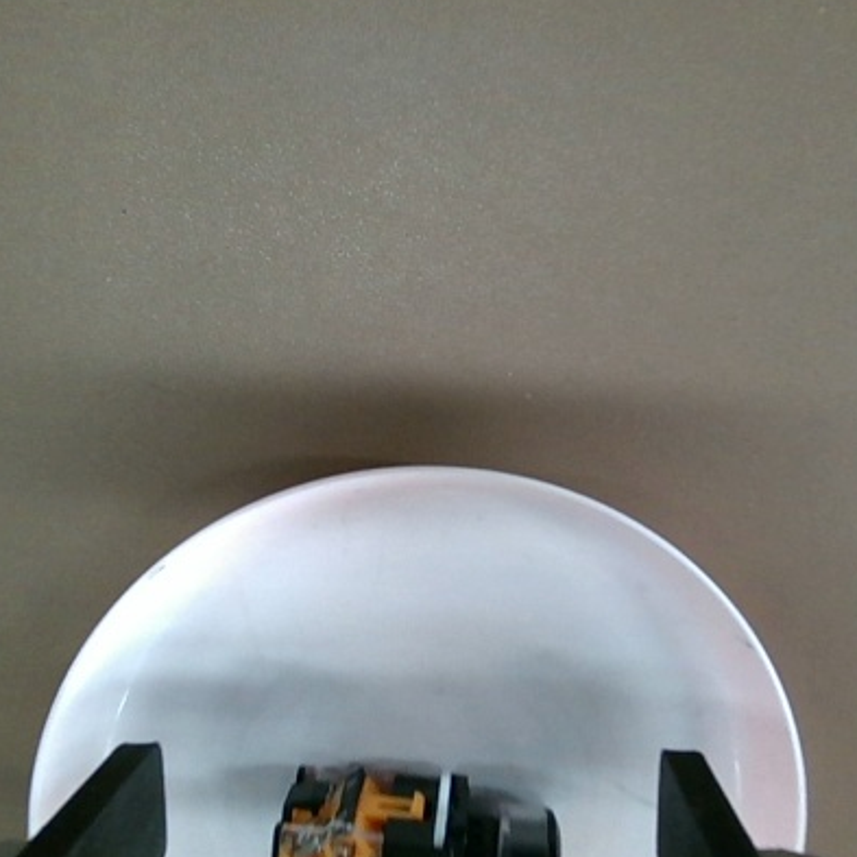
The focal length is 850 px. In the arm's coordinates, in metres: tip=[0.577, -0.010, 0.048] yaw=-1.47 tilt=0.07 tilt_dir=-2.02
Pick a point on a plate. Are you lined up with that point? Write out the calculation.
Plate: at (485, 624)
Going straight down, the gripper lands at: (417, 675)
Gap right in the image ≈ 0.017 m
Gap up in the image ≈ 0.013 m
Image right, in the arm's axes = (cos(yaw), sin(yaw)) = (cos(-1.47), sin(-1.47)) = (0.101, -0.995)
Image up, in the arm's axes = (-sin(yaw), cos(yaw)) = (0.995, 0.101)
Move = gap right · image right + gap up · image up = 0.017 · (0.101, -0.995) + 0.013 · (0.995, 0.101) = (0.015, -0.016) m
Goal = tip + move = (0.577, -0.010) + (0.015, -0.016) = (0.592, -0.026) m
Distance to move = √(0.015² + (-0.016)²) = 0.022 m
Lined up (within 0.02 m)? 0.022 ≥ 0.02, so no
